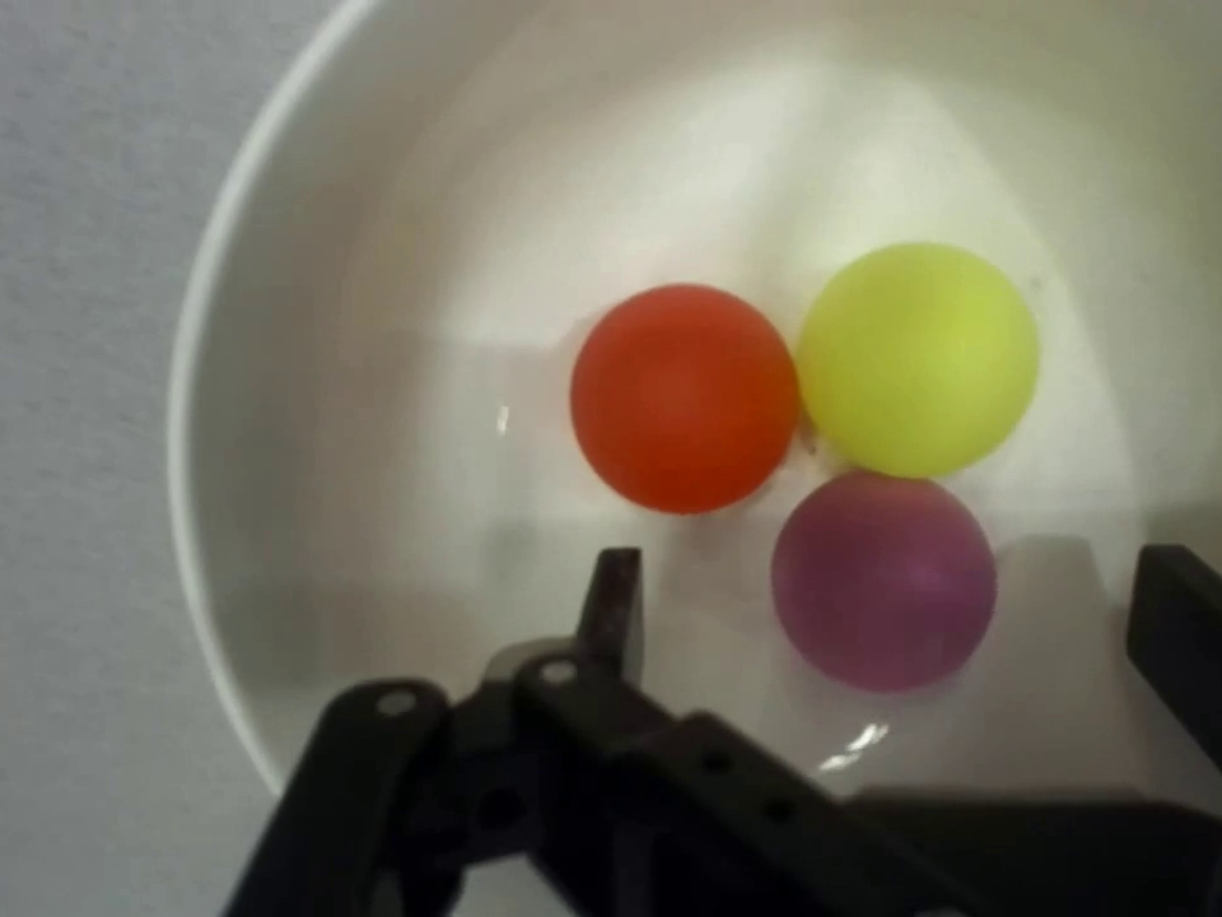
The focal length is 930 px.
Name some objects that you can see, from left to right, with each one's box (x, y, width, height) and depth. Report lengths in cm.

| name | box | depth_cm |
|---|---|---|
| red ball | [570, 285, 231, 228] | 14.7 |
| purple ball | [771, 473, 226, 220] | 14.9 |
| yellow ball | [796, 243, 243, 235] | 14.3 |

